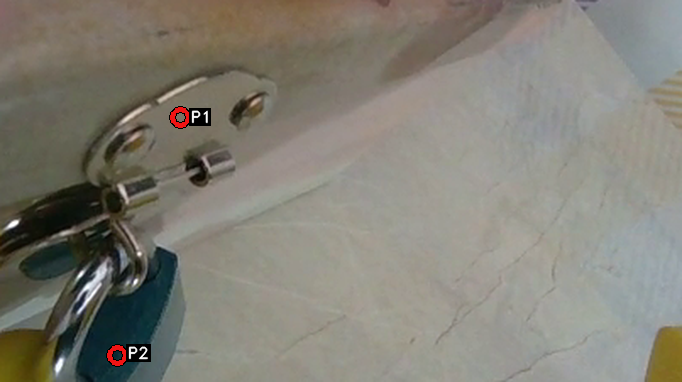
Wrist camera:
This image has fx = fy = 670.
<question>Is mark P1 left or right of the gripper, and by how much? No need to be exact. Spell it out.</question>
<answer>Two centimetres left</answer>
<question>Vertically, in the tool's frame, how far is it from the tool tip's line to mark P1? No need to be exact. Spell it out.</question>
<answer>Four centimetres up</answer>
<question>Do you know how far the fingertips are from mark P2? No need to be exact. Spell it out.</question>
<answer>Three centimetres</answer>
